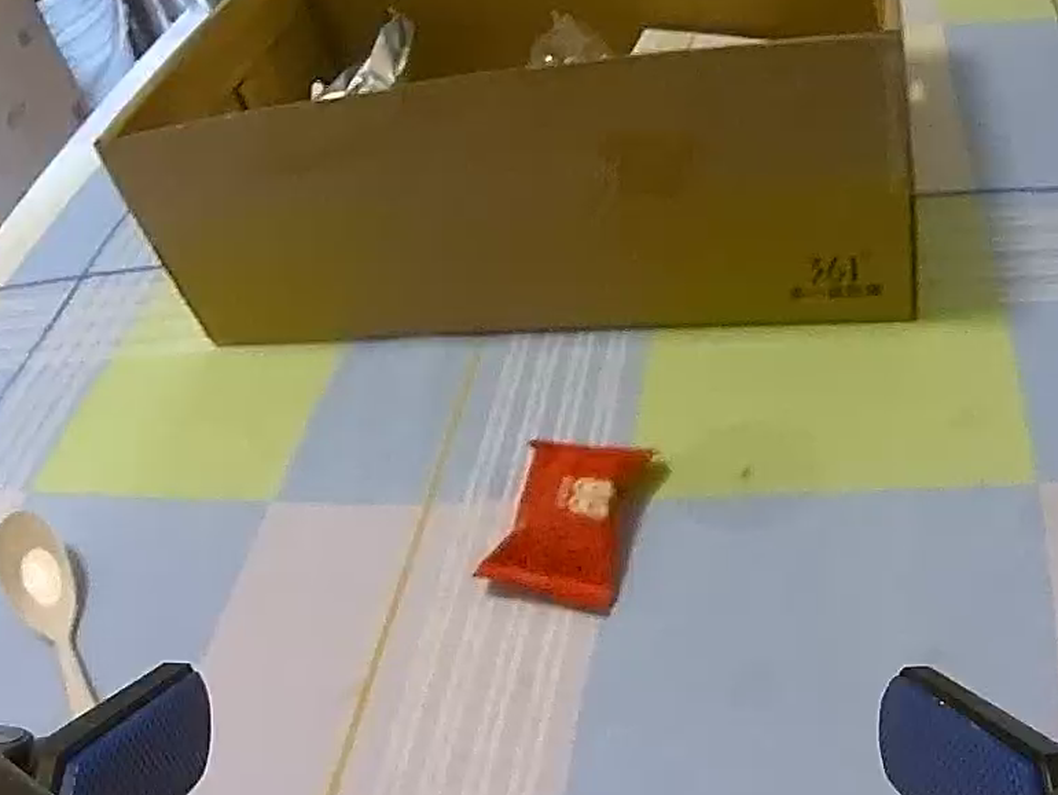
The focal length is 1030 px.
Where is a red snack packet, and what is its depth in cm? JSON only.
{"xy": [575, 524], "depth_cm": 34.3}
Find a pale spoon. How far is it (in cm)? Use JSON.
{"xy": [46, 589], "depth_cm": 39.7}
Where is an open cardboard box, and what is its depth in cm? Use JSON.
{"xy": [548, 191], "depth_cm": 38.2}
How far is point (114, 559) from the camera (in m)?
0.413
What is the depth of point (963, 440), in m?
0.344
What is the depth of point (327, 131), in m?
0.381
